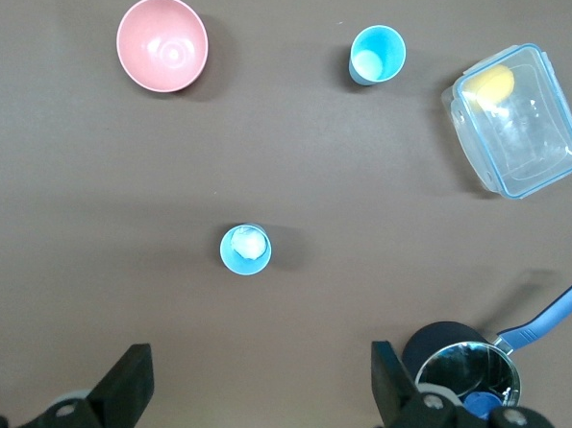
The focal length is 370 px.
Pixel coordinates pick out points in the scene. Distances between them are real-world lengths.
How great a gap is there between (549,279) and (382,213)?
1.053 feet

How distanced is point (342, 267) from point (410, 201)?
6.38 inches

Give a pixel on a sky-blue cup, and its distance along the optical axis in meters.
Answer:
(376,54), 0.587 meters

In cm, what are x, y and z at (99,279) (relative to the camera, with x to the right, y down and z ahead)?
(-33.0, 11.7, 65.8)

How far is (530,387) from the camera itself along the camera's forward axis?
67.4cm

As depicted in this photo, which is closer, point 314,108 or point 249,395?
point 314,108

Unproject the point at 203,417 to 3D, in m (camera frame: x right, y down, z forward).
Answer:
(-0.155, 0.384, 0.697)

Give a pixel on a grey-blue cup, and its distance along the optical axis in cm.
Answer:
[245, 249], 62.7 cm

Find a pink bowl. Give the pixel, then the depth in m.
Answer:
[163,42], 0.584 m

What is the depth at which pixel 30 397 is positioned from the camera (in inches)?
27.45

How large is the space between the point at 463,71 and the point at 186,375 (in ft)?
2.340

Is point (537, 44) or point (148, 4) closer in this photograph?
point (148, 4)

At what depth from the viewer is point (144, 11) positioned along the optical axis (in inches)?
21.85

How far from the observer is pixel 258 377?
68.3 centimetres

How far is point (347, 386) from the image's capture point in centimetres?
68.3

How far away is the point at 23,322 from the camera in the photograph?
67.3 centimetres

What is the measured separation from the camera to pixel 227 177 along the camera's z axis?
0.626m

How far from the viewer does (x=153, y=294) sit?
0.661m

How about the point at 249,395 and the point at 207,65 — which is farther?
the point at 249,395

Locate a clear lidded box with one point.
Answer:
[516,118]

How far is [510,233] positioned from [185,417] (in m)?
0.678
